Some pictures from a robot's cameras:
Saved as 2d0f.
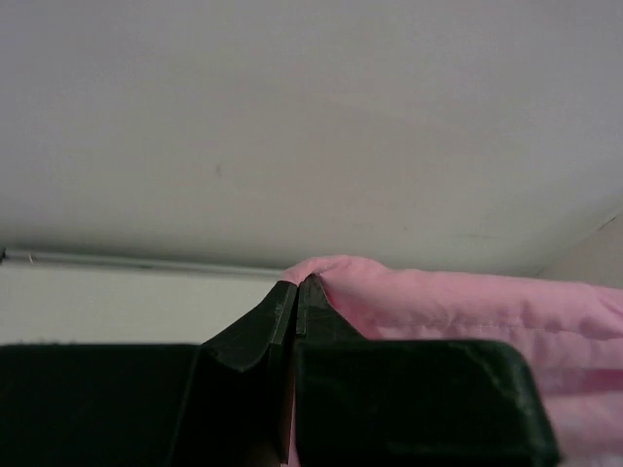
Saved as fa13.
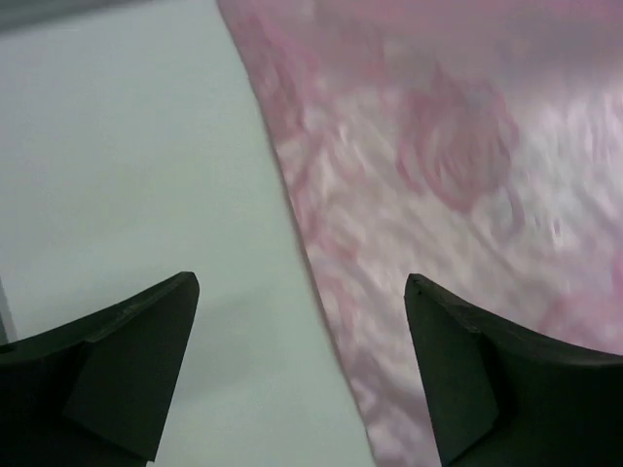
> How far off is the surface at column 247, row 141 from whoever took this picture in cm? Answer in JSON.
{"estimate_cm": 36.7}
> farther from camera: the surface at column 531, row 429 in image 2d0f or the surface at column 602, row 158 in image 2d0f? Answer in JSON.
{"estimate": "surface at column 602, row 158 in image 2d0f"}
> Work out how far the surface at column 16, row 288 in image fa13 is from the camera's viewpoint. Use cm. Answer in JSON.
{"estimate_cm": 34.6}
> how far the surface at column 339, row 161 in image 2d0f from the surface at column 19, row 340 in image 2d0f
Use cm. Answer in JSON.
{"estimate_cm": 53.0}
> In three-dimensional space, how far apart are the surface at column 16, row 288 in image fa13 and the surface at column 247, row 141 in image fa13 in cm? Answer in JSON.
{"estimate_cm": 25.3}
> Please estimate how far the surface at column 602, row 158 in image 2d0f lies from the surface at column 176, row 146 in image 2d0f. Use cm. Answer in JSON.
{"estimate_cm": 72.9}
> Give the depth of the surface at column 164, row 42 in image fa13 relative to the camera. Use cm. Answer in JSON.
{"estimate_cm": 37.9}
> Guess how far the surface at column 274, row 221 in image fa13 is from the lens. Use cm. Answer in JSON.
{"estimate_cm": 35.8}
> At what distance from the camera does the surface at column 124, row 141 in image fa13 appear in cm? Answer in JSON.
{"estimate_cm": 36.9}
